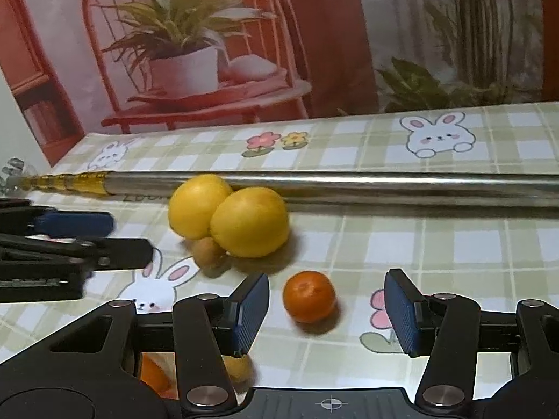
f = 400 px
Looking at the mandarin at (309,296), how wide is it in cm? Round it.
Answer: 3 cm
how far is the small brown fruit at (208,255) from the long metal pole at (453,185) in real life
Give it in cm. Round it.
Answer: 20 cm
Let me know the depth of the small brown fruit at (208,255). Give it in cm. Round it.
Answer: 31 cm
